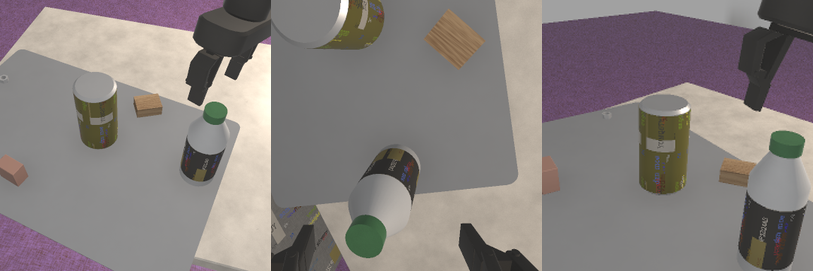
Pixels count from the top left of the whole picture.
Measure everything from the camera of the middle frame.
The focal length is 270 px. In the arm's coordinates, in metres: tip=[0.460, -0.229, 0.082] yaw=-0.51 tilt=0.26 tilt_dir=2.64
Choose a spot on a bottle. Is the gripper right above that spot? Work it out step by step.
Bottle: at (382, 199)
Where the gripper would land: (400, 195)
Offset right in the image ≈ -0.013 m
Offset up in the image ≈ 0.001 m
Image right, in the arm's axes = (cos(yaw), sin(yaw)) = (cos(-0.51), sin(-0.51)) = (0.873, -0.488)
Image up, in the arm's axes = (-sin(yaw), cos(yaw)) = (0.488, 0.873)
Move = offset right × image right + offset up × image up = -0.013 × (0.873, -0.488) + 0.001 × (0.488, 0.873) = (-0.011, 0.007) m
Goal = tip + move = (0.460, -0.229) + (-0.011, 0.007) = (0.449, -0.222) m
Distance to move = √((-0.011)² + 0.007²) = 0.013 m
Lined up (within 0.02 m)? 0.013 < 0.02, so yes
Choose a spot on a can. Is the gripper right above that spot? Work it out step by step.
Can: at (327, 22)
Where the gripper would land: (400, 195)
Offset right in the image ≈ -0.053 m
Offset up in the image ≈ 0.139 m
Image right, in the arm's axes = (cos(yaw), sin(yaw)) = (cos(-0.51), sin(-0.51)) = (0.873, -0.488)
Image up, in the arm's axes = (-sin(yaw), cos(yaw)) = (0.488, 0.873)
Move = offset right × image right + offset up × image up = -0.053 × (0.873, -0.488) + 0.139 × (0.488, 0.873) = (0.022, 0.147) m
Goal = tip + move = (0.460, -0.229) + (0.022, 0.147) = (0.482, -0.082) m
Distance to move = √(0.022² + 0.147²) = 0.149 m
Lined up (within 0.02 m)? 0.149 ≥ 0.02, so no
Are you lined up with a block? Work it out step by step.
Block: at (454, 39)
Where the gripper would land: (400, 195)
Offset right in the image ≈ 0.036 m
Offset up in the image ≈ 0.131 m
Image right, in the arm's axes = (cos(yaw), sin(yaw)) = (cos(-0.51), sin(-0.51)) = (0.873, -0.488)
Image up, in the arm's axes = (-sin(yaw), cos(yaw)) = (0.488, 0.873)
Move = offset right × image right + offset up × image up = 0.036 × (0.873, -0.488) + 0.131 × (0.488, 0.873) = (0.095, 0.097) m
Goal = tip + move = (0.460, -0.229) + (0.095, 0.097) = (0.555, -0.132) m
Distance to move = √(0.095² + 0.097²) = 0.136 m
Lined up (within 0.02 m)? 0.136 ≥ 0.02, so no
